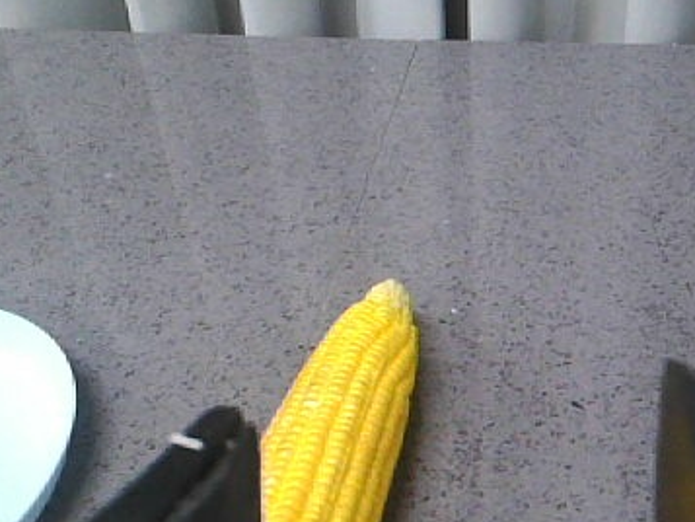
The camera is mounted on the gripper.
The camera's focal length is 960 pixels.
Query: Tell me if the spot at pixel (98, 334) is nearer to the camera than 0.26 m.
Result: No.
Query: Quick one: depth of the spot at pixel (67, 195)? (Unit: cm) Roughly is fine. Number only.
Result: 57
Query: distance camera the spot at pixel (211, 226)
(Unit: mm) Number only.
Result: 529
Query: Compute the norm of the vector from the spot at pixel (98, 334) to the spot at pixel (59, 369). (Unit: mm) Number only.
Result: 49
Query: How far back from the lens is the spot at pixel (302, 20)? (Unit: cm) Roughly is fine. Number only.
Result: 74
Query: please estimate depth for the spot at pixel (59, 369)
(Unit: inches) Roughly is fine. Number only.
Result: 17
